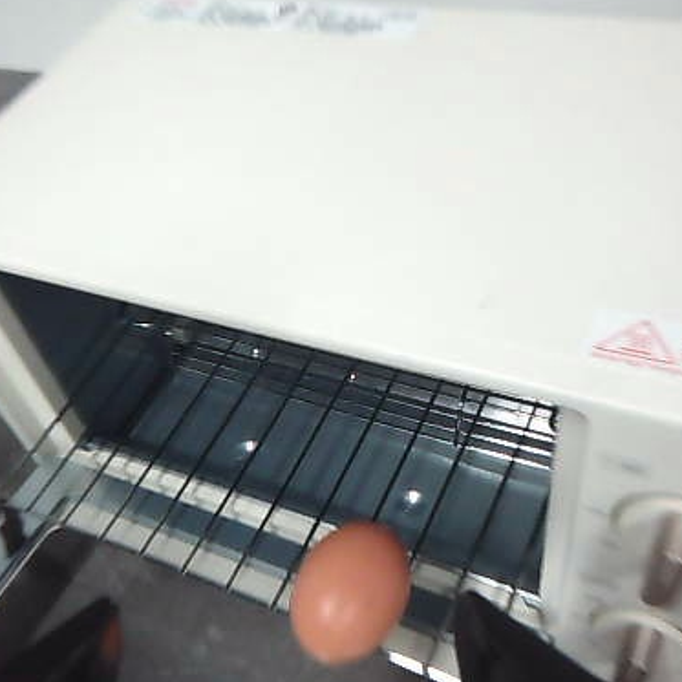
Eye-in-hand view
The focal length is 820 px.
From the end effector fingertips to the egg it is 20.6 centimetres.
The lateral correction needed for the red-and-white warning sticker is to the right.
Measured along the approach axis, the fingertips are short of the red-and-white warning sticker by 12.3 centimetres.
